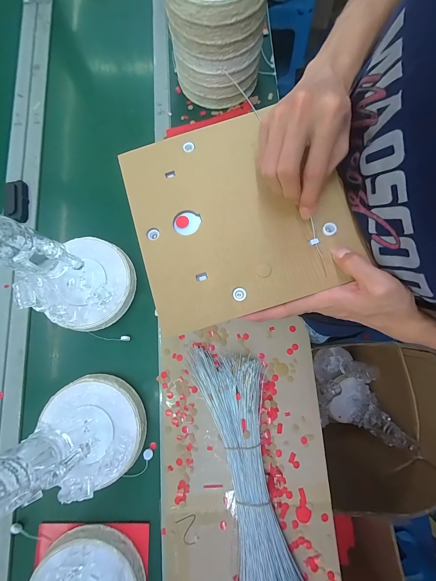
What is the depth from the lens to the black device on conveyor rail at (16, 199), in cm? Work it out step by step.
Edge pixels: (21, 180), (19, 222)
Physical span across the line of sight ≈ 10.6 cm
Span in pixels = sqrt((21 - 19)^2 + (222 - 180)^2) = 42 px
Focal length ≈ 250 px
Distance from the camera = focal length * physical span / span in pixels = 250 * 10.6 / 42 = 63.1 cm
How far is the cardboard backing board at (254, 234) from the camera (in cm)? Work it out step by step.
Edge pixels: (140, 248), (342, 184)
Physical span across the line of sight ≈ 22.0 cm
Span in pixels = sqrt((342 - 140)^2 + (248 - 184)^2) = 212 px
Distance from the camera = focal length * physical span / span in pixels = 250 * 22.0 / 212 = 25.9 cm
